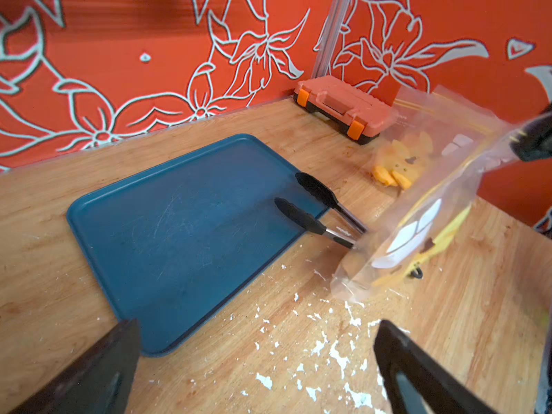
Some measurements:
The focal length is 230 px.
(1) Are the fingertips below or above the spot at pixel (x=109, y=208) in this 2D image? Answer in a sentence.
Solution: The fingertips appear below the spot at pixel (x=109, y=208) in the 2D image.
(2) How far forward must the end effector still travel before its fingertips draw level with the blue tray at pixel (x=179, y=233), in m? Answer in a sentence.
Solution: The blue tray at pixel (x=179, y=233) lies ahead of the gripper tips, along the gripper axis, by 0.235 m.
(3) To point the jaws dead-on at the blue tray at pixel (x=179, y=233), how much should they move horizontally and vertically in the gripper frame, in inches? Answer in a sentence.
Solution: The alignment correction needed for the blue tray at pixel (x=179, y=233) in the end effector's frame is 4.8 in left and 4.6 in down.
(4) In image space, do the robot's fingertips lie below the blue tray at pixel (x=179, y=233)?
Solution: Yes.
